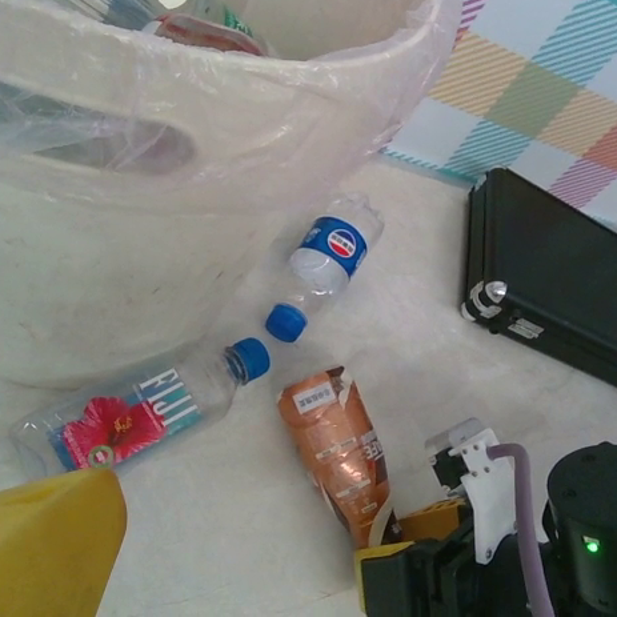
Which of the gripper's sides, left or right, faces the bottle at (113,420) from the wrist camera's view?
Left.
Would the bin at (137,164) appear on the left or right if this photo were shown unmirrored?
Left.
